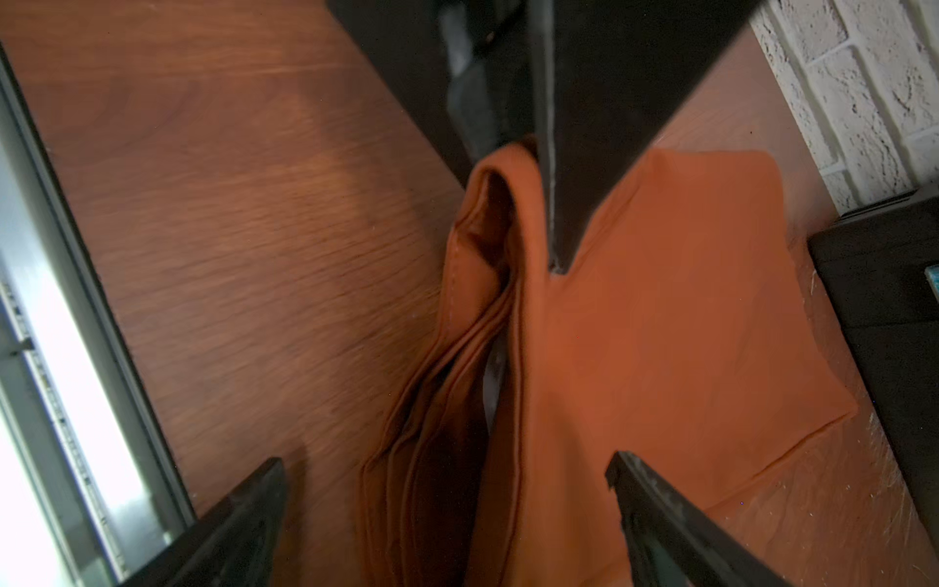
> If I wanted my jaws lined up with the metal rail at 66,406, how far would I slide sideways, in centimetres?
Left by 10.1 centimetres
